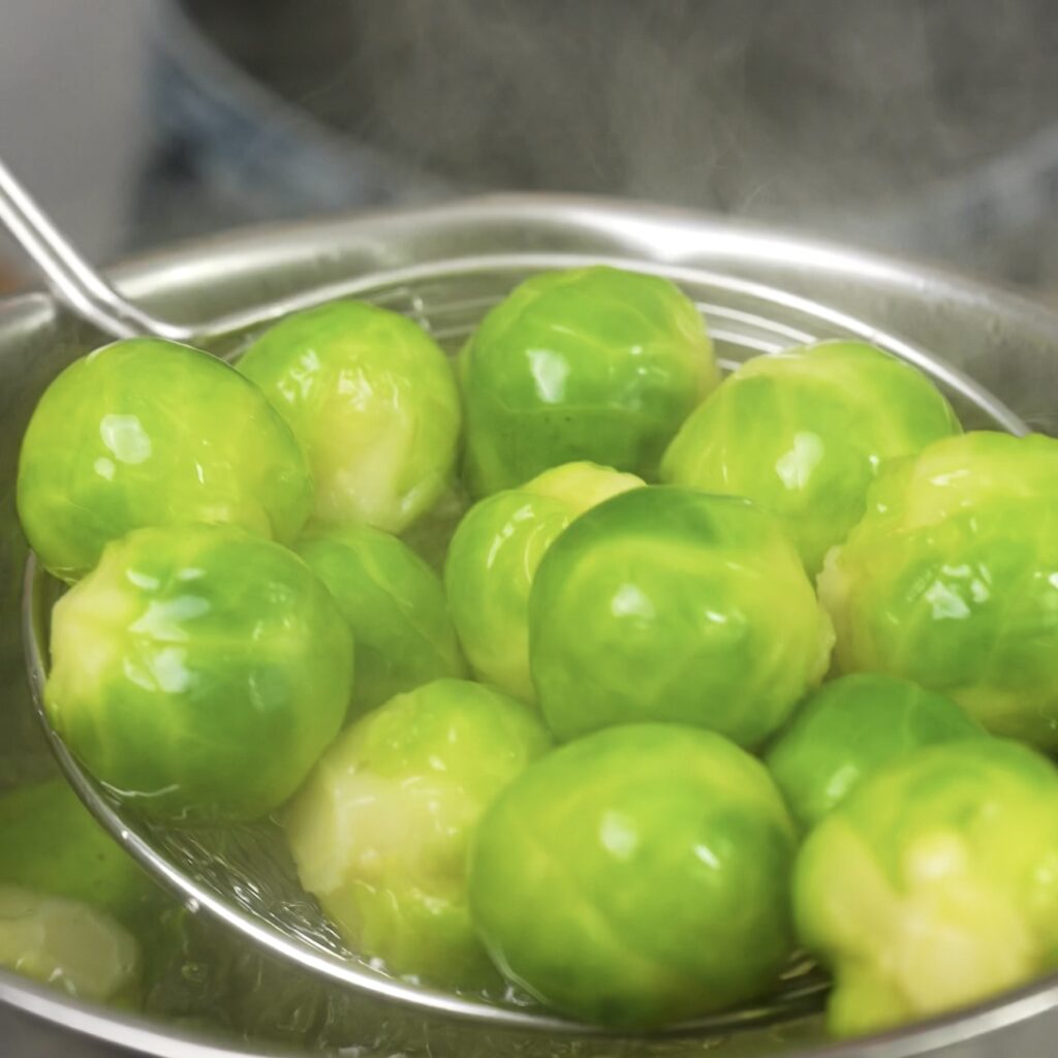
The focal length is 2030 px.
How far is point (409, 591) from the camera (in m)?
0.264
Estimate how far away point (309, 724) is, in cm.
23.9
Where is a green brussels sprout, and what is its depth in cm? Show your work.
Location: (638, 876)
Opposite edges: (470, 895), (790, 861)
Apparent size = √((790 - 470)² + (895 - 861)²) = 322 px
Real size ≈ 3.4 cm
Distance from the camera = focal length × real size / apparent size = 2030 × 3.4 / 322 = 21.4 cm
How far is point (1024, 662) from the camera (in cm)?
23.9
